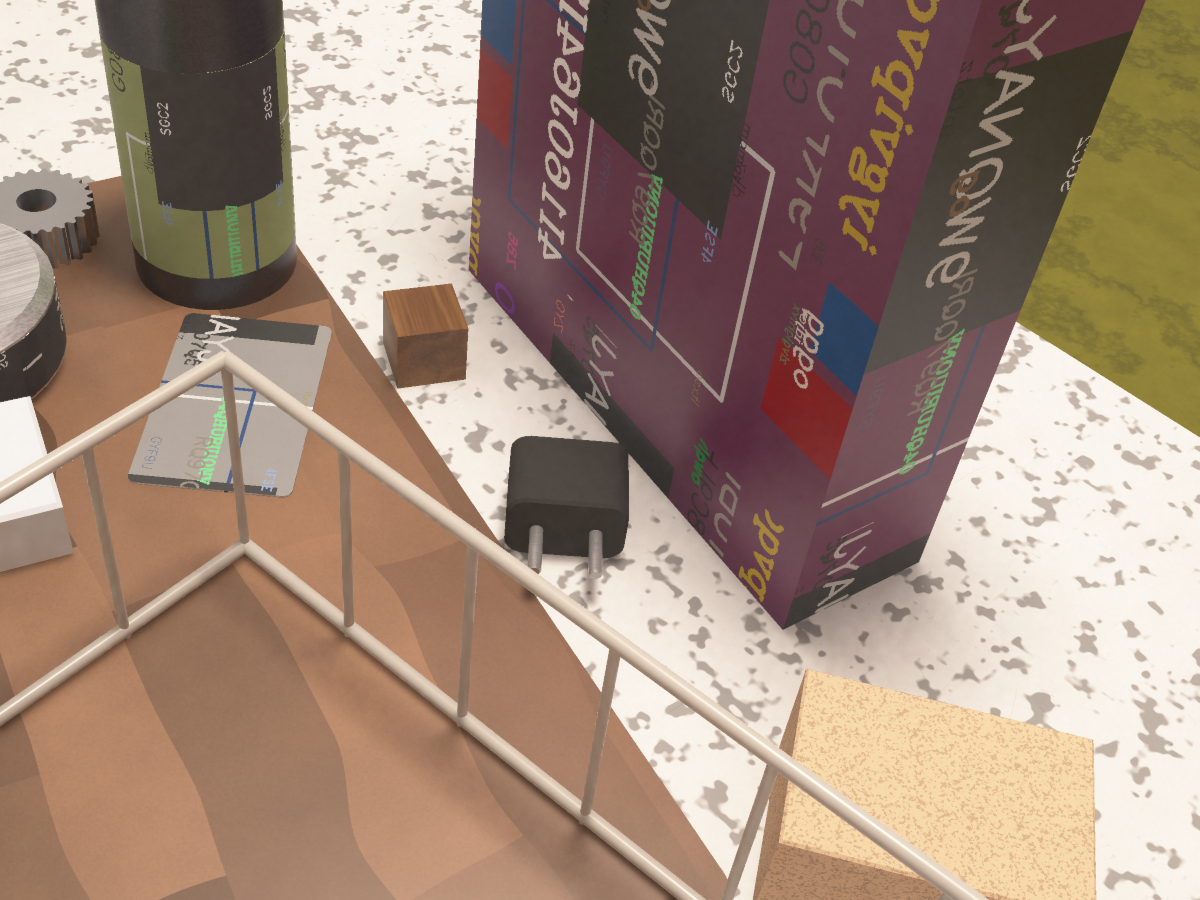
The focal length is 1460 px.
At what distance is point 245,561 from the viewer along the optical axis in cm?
46.2

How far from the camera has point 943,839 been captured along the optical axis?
14.48 inches

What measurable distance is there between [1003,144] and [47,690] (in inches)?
11.79

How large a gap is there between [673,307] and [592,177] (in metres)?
0.052

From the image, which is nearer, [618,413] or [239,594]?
[239,594]

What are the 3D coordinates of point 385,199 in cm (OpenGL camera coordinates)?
(-8.8, 10.3, -60.1)

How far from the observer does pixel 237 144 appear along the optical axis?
497mm

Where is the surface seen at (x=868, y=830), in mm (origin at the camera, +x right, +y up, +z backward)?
(59, -84, -321)

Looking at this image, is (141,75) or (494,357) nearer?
(141,75)

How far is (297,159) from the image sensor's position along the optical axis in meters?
0.614

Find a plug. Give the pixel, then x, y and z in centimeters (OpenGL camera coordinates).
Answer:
(567, 499), at (-1.0, -1.6, -45.9)

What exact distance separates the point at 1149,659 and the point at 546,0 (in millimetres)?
286

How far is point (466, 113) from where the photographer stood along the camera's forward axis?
2.138 feet

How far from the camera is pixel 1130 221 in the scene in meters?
1.889

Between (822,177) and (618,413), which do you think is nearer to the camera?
(822,177)

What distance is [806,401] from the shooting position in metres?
0.411

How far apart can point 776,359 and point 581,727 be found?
122 millimetres

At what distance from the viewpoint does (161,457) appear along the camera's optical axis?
0.488m

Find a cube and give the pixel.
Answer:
[425, 335]
